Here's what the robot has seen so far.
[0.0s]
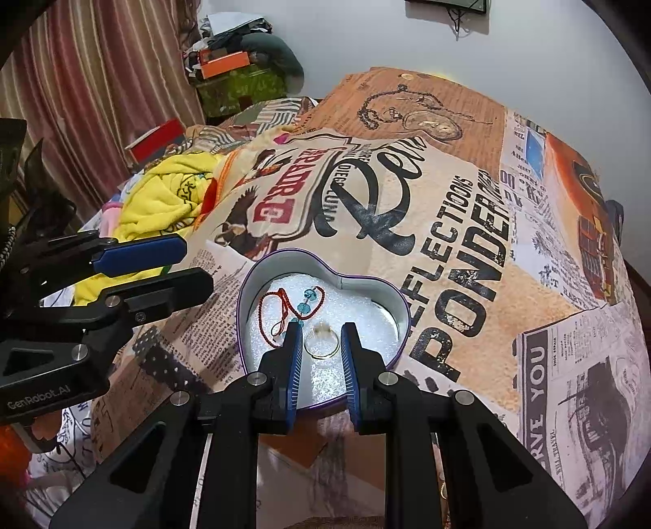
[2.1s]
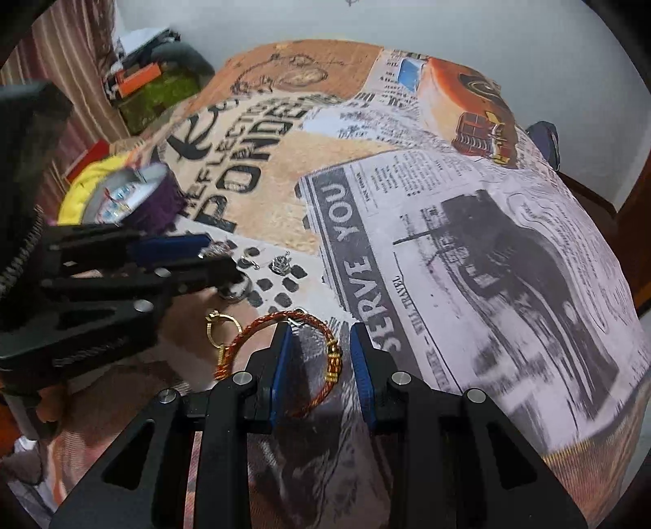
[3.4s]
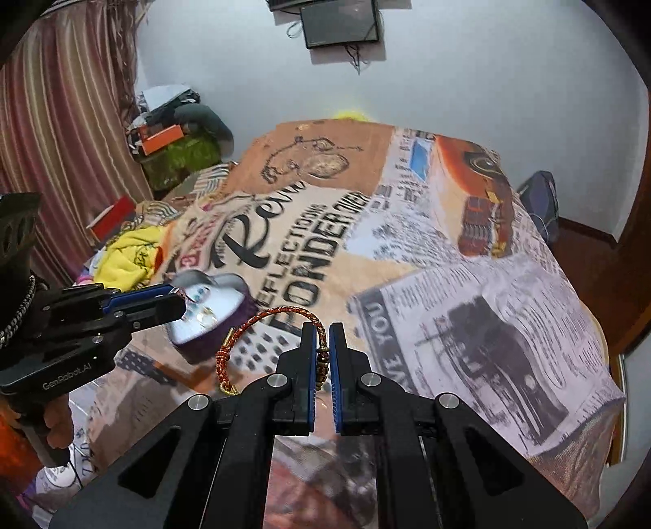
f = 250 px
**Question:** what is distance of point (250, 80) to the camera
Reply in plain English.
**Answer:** It's 123.7 cm away.

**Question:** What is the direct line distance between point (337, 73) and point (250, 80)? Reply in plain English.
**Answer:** I get 57.4 cm.

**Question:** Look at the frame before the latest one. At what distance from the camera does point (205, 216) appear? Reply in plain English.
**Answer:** Close to 17.8 cm.

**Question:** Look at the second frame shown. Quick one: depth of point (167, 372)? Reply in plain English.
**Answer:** Close to 11.6 cm.

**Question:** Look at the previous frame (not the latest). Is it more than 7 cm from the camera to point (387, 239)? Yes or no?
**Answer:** Yes

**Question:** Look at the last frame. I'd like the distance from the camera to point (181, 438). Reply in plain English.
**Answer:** Maybe 5.0 cm.

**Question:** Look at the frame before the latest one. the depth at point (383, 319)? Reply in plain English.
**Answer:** Maybe 13.2 cm.

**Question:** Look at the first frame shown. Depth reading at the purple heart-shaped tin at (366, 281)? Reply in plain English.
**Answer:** About 15.0 cm from the camera.

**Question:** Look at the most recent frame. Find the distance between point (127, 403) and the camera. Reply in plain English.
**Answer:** Roughly 18.4 cm from the viewpoint.

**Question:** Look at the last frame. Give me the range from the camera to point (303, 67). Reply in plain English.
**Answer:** Estimated at 110.5 cm.

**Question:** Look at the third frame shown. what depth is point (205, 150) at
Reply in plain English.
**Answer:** It's roughly 155.2 cm from the lens.

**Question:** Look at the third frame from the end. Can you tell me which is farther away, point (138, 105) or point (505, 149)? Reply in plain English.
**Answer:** Point (138, 105) is more distant.

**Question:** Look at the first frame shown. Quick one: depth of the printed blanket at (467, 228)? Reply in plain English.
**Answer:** Roughly 18.6 cm from the viewpoint.

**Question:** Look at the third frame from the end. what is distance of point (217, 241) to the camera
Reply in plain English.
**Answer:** I'd say 23.8 cm.

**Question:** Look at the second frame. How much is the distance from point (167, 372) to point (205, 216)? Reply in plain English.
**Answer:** Straight line: 11.7 cm.

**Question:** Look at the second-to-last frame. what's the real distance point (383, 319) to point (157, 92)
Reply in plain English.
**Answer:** Roughly 176.6 cm in a straight line.

